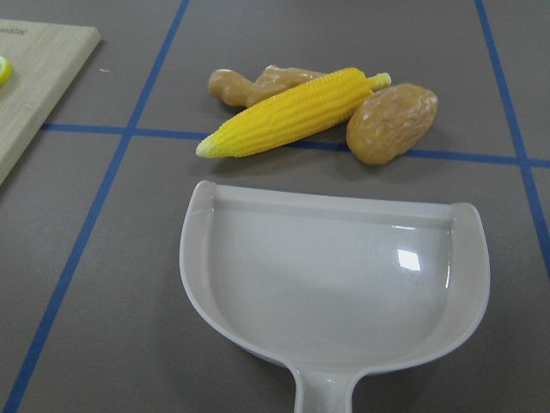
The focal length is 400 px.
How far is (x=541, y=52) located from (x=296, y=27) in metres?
0.294

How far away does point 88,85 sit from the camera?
45.9cm

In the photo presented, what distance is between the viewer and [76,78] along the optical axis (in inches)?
18.34

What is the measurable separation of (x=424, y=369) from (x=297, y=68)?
0.340m

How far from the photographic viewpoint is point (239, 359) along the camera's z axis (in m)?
0.293

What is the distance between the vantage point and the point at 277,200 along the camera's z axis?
36.2 cm

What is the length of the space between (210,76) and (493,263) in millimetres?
349

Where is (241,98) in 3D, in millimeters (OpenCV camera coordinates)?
(-35, -113, 410)

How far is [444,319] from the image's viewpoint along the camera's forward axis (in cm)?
30.3

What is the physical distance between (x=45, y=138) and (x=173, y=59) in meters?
0.169

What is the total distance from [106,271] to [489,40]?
1.629 feet

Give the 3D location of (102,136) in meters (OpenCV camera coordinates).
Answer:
(-0.180, -0.075, 0.415)

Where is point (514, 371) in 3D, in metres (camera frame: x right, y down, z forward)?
(0.170, 0.116, 0.283)

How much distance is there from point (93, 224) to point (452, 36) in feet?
1.511

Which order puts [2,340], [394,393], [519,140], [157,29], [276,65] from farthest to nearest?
1. [157,29]
2. [276,65]
3. [519,140]
4. [2,340]
5. [394,393]

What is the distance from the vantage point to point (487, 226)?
34.6 cm

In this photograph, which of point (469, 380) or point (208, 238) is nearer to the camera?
point (469, 380)

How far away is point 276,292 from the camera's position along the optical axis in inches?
12.53

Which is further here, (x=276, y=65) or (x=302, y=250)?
(x=276, y=65)

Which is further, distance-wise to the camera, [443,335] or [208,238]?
[208,238]

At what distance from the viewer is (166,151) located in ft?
1.320

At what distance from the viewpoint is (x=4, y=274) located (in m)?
0.333

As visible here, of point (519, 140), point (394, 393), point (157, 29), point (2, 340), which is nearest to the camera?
point (394, 393)
